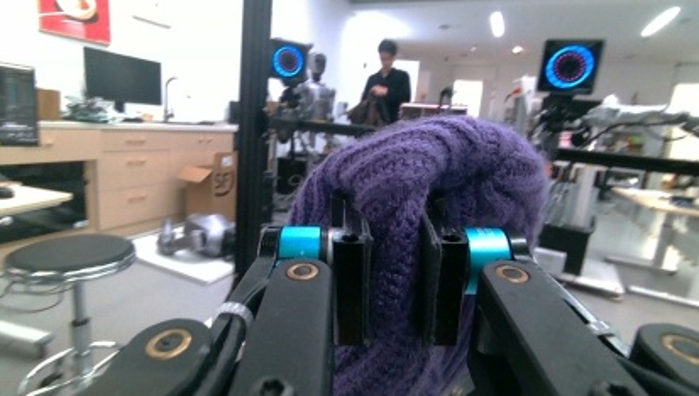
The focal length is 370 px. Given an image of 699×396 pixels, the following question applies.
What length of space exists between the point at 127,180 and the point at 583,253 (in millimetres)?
3372

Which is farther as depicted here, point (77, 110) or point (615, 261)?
point (615, 261)

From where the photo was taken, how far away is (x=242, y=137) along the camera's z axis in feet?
4.654

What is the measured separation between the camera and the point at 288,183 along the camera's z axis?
3.905 metres

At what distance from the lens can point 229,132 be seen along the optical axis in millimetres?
3611

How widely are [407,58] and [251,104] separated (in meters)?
4.724

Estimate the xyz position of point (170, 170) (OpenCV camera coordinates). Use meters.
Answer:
(-1.492, -0.233, 3.041)

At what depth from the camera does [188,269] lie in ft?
7.406

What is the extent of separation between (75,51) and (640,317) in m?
4.349

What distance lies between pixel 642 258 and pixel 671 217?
42.7 centimetres

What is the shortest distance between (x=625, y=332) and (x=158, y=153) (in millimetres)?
3400

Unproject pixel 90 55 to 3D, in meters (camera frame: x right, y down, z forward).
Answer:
(-1.914, -1.058, 2.687)

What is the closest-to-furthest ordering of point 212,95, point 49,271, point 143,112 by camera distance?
point 49,271 → point 143,112 → point 212,95

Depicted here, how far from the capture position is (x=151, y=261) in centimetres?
233.2

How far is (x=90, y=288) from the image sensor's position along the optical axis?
1.975 metres

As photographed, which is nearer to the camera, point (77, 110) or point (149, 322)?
point (149, 322)

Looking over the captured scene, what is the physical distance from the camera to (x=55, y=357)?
4.083ft

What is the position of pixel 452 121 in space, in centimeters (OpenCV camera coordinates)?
(2.9, -2.2, 10.3)

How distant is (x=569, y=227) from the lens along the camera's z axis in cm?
266.4

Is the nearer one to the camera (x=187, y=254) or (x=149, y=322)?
(x=149, y=322)

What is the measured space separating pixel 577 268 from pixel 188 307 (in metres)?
2.592

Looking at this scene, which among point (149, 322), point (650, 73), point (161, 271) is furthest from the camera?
point (650, 73)

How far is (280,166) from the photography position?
393.0cm
